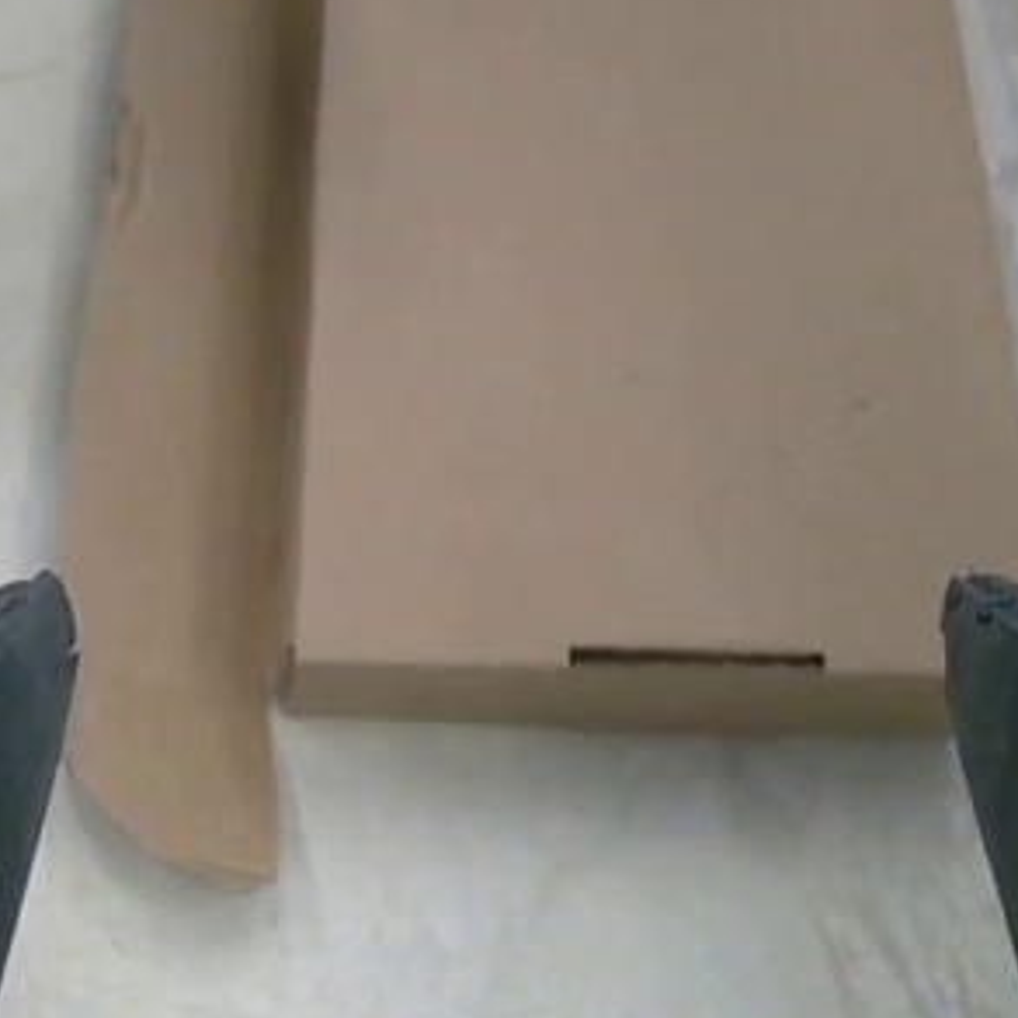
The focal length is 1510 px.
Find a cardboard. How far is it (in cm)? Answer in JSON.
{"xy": [557, 453], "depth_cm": 35.5}
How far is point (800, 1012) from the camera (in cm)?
37.1
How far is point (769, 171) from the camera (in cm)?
40.0
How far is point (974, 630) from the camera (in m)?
0.138
